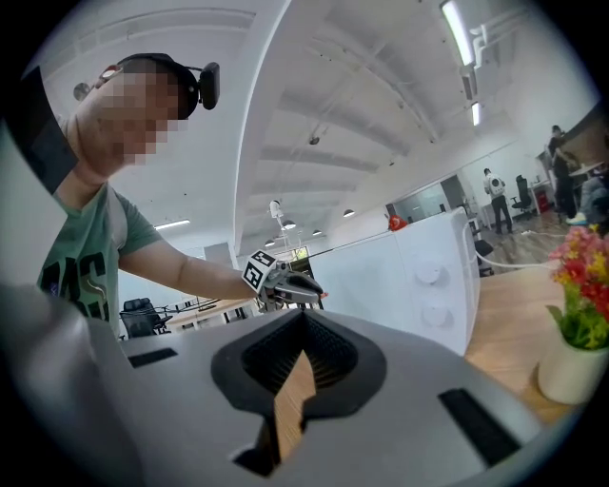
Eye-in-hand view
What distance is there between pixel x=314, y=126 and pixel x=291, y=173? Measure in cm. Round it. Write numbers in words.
one hundred seventy-one centimetres
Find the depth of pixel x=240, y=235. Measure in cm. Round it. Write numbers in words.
three hundred ninety-two centimetres
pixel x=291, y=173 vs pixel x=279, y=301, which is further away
pixel x=291, y=173
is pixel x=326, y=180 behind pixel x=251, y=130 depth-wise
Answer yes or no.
yes
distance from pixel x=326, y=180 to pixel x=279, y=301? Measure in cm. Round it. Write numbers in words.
five hundred sixty-six centimetres
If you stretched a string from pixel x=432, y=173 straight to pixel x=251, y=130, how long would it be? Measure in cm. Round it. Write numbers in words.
six hundred seven centimetres
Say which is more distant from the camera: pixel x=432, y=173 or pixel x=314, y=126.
pixel x=432, y=173
